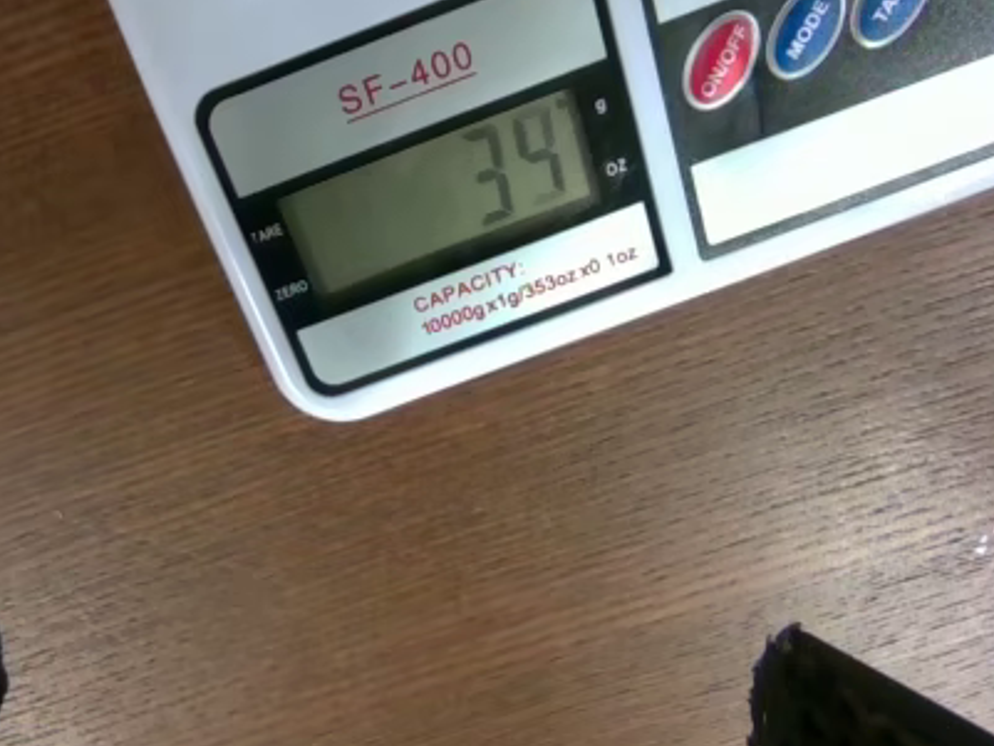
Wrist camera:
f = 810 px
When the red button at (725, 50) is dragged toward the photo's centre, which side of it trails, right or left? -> right
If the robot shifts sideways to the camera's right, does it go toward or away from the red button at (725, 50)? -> toward
